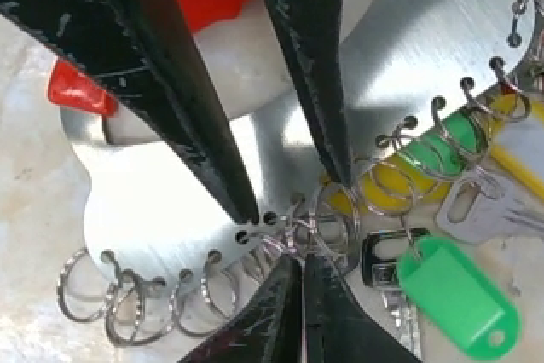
Quick one: the green tag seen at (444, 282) narrower than 4 centimetres?

Yes.

Horizontal centring check: should the green tag move left or right, with the camera held still?

Left.

